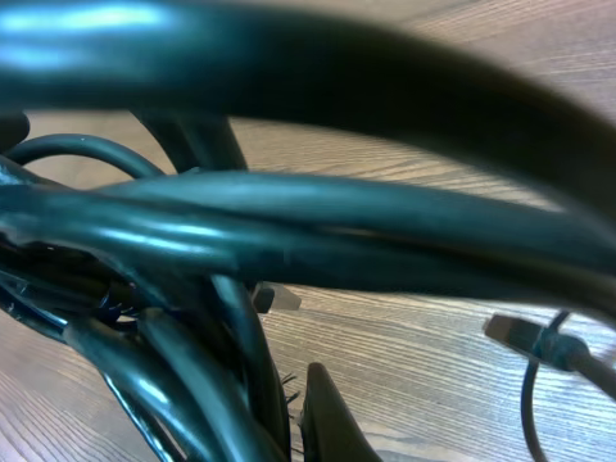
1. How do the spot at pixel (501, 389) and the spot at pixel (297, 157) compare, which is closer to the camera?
the spot at pixel (501, 389)
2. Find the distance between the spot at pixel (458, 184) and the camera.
approximately 43.7 centimetres
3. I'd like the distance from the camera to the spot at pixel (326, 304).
approximately 44.9 centimetres
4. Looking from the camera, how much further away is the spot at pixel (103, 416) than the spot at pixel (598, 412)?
approximately 24.8 centimetres
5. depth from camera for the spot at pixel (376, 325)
approximately 40.9 centimetres
